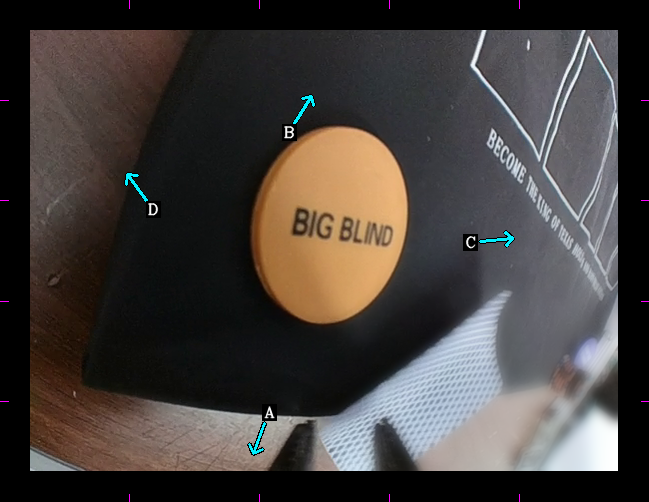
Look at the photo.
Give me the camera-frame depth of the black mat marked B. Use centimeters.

Approximately 7.7 cm

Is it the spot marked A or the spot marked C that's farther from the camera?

The spot marked C

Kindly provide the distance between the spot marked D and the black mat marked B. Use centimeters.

Approximately 4.8 cm

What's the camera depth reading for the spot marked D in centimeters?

Approximately 6.7 cm

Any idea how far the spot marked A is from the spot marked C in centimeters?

Approximately 14.7 cm

